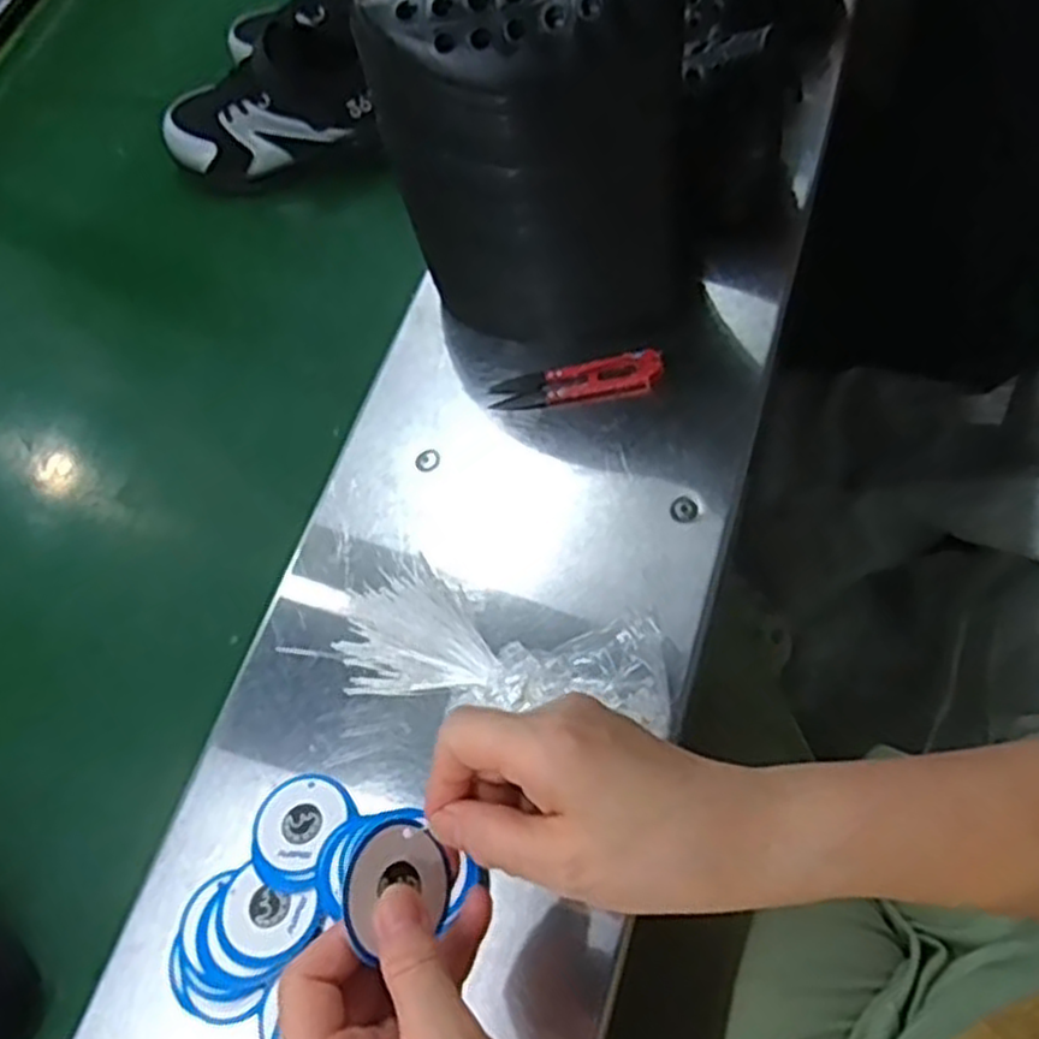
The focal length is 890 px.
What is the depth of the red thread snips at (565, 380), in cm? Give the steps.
Edges: (493, 402), (663, 370)
Physical size: about 10.2 cm
Size in pixels = sqrt((663 - 493)^2 + (402 - 370)^2) = 173 px
Distance from the camera = focal length * physical size / size in pixels = 890 * 10.2 / 173 = 52.5 cm
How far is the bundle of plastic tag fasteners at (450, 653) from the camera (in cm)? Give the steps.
Edges: (280, 593), (662, 645)
Physical size: about 19.6 cm
Size in pixels = sqrt((662 - 280)^2 + (645 - 593)^2) = 386 px
Distance from the camera = focal length * physical size / size in pixels = 890 * 19.6 / 386 = 45.2 cm
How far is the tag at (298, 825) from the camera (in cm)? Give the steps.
Edges: (333, 778), (263, 879)
Physical size: about 6.0 cm
Size in pixels = sqrt((333 - 263)^2 + (879 - 778)^2) = 123 px
Distance from the camera = focal length * physical size / size in pixels = 890 * 6.0 / 123 = 43.4 cm
